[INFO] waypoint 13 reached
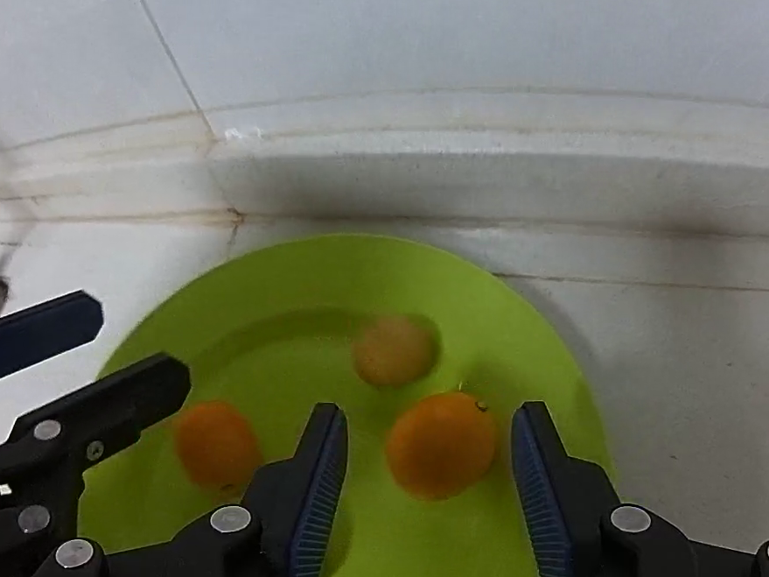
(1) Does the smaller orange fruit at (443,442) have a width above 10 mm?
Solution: Yes
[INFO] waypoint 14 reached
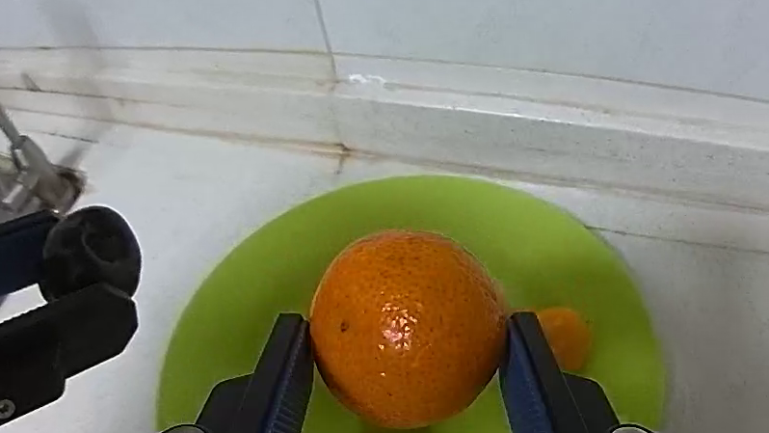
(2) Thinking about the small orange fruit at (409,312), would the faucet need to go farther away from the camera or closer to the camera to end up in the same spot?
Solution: closer
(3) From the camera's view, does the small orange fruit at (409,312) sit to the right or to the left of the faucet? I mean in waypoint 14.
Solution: right
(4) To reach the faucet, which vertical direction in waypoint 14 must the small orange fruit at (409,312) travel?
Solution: up
